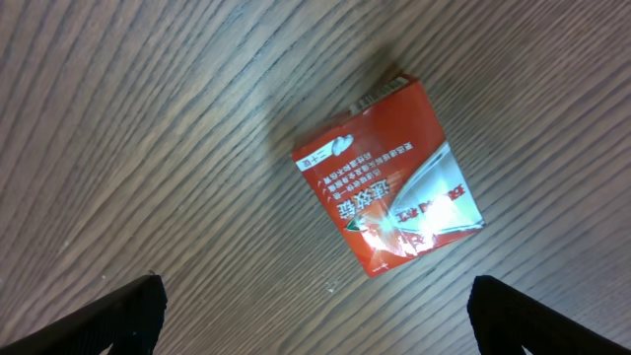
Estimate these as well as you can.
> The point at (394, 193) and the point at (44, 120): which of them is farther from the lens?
point at (44, 120)
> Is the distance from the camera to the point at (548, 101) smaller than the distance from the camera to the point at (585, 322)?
yes
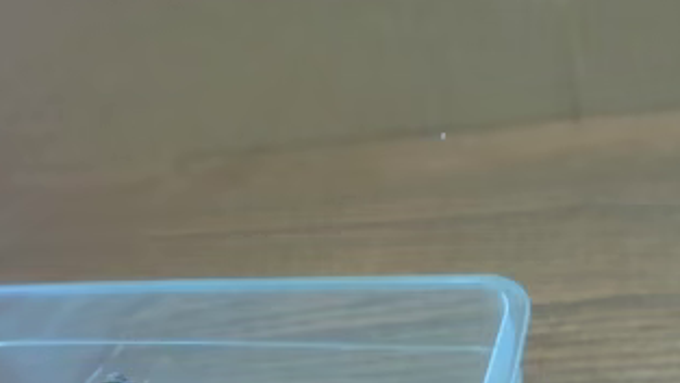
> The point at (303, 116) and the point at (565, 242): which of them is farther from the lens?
point at (303, 116)
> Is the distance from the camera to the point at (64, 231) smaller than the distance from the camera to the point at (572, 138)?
no
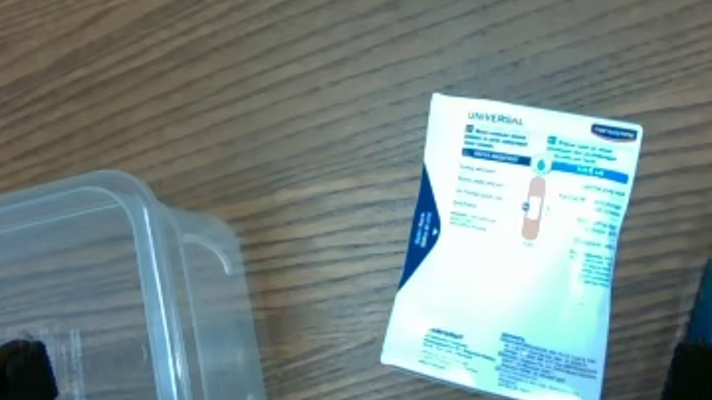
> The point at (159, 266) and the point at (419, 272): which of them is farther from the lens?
point at (419, 272)
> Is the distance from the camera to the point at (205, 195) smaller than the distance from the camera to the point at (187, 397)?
no
